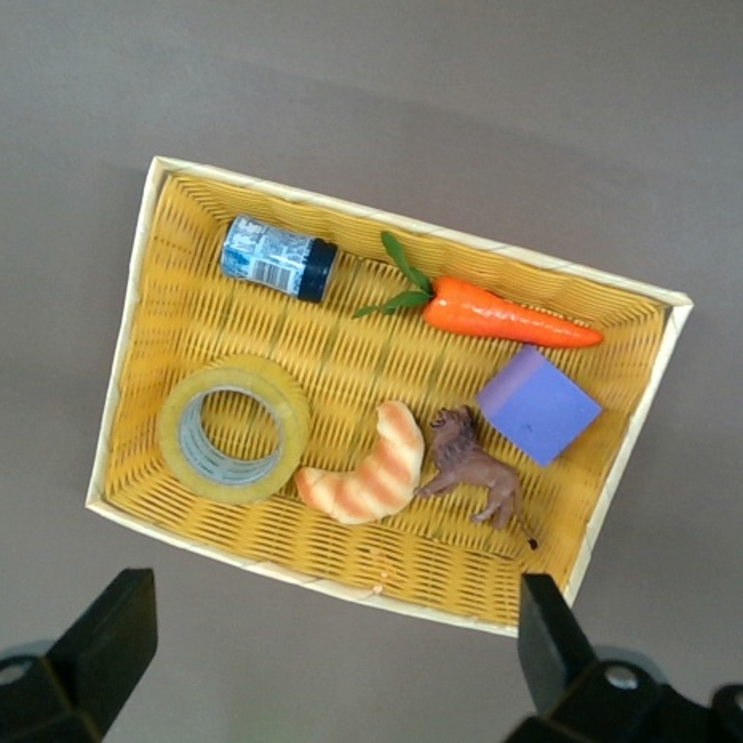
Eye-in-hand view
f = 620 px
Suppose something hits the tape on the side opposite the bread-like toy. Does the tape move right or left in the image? right
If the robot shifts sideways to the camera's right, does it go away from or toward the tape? away from
